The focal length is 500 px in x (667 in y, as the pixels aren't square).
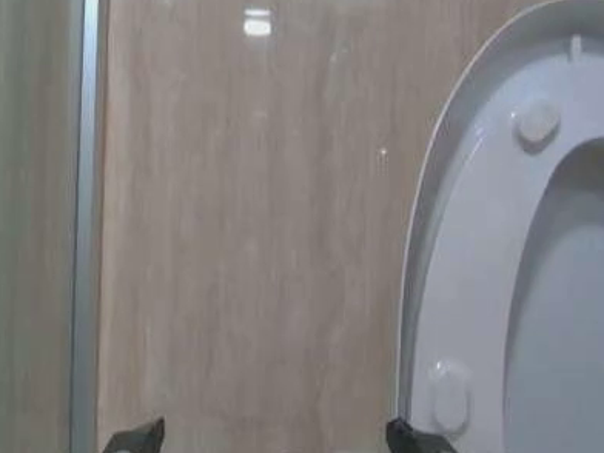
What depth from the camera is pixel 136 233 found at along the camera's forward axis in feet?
2.583

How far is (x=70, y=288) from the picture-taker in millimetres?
754

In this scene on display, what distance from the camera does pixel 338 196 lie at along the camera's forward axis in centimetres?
82.6

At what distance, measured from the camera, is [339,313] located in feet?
2.660

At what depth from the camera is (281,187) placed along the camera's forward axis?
2.683ft

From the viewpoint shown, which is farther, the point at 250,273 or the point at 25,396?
the point at 250,273

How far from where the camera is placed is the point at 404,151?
843mm

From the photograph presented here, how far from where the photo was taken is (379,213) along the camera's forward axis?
2.722 feet

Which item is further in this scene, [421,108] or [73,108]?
[421,108]

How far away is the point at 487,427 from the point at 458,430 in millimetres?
26

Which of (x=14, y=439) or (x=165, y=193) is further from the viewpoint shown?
(x=165, y=193)

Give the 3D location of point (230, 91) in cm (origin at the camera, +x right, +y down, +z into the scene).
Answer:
(-12.0, -16.4, 82.3)

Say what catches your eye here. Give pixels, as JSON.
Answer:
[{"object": "raised toilet lid", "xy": [484, 291]}]

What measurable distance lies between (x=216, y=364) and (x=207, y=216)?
180mm

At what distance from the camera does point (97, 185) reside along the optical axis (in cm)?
78.1

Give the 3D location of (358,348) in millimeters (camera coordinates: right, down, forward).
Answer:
(88, 149, 810)

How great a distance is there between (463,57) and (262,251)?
0.402 meters

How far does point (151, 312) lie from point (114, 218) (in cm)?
12.9
